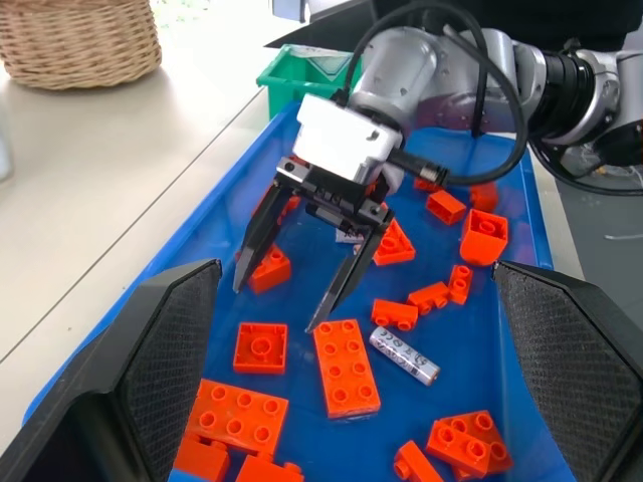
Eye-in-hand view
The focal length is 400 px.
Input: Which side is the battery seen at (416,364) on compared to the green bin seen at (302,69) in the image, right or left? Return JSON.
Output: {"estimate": "right"}
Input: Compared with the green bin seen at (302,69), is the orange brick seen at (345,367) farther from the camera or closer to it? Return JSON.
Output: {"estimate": "closer"}
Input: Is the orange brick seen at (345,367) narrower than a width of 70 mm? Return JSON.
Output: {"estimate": true}
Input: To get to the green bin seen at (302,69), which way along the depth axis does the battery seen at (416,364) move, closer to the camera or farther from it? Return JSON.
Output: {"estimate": "farther"}
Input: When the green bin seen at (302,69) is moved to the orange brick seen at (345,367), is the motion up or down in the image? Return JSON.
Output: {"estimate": "down"}
